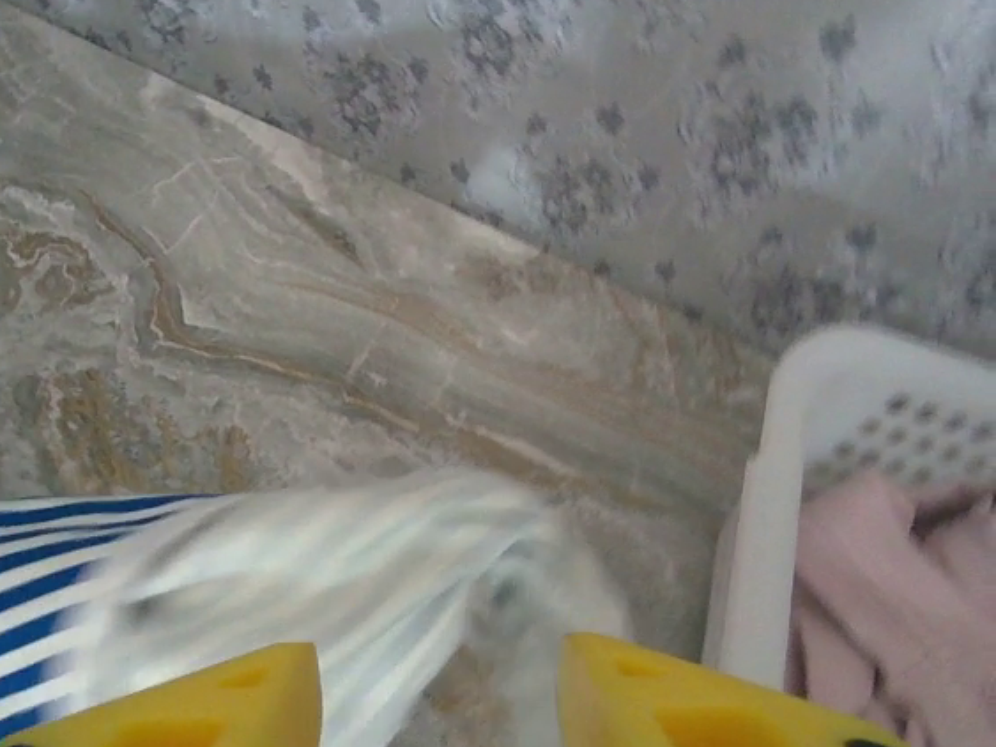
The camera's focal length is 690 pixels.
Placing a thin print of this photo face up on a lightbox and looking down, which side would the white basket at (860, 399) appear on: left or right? right
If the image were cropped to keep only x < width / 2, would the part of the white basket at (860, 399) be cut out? yes
